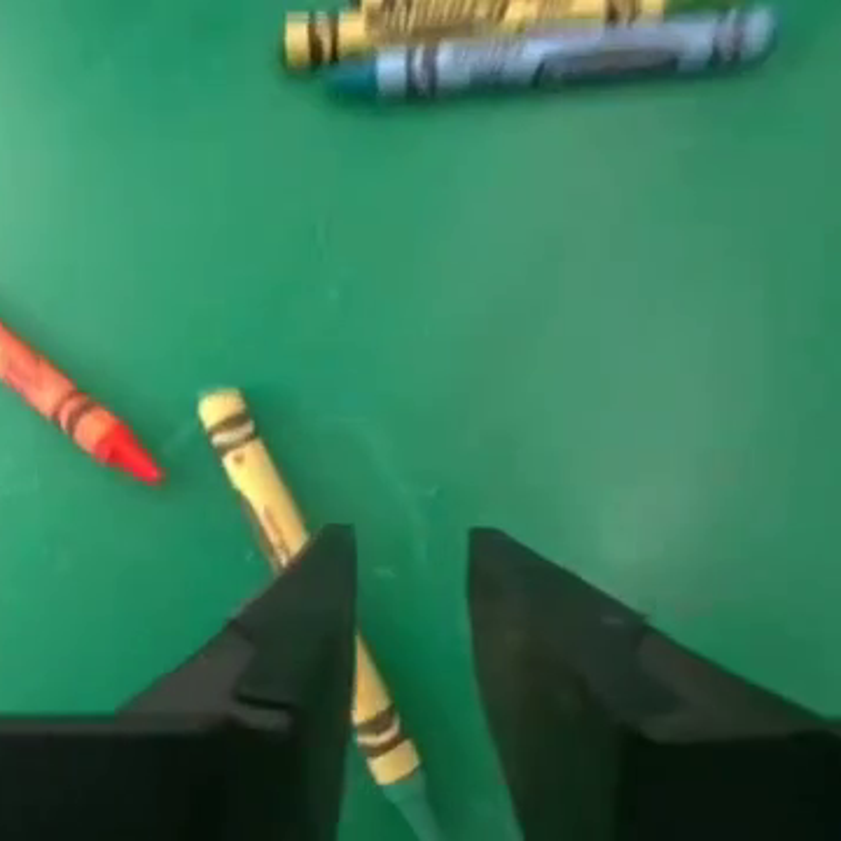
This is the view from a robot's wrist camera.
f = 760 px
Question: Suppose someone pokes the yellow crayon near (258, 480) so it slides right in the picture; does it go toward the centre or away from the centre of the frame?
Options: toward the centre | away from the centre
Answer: toward the centre

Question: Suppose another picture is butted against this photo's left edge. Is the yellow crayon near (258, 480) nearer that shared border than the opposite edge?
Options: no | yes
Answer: yes

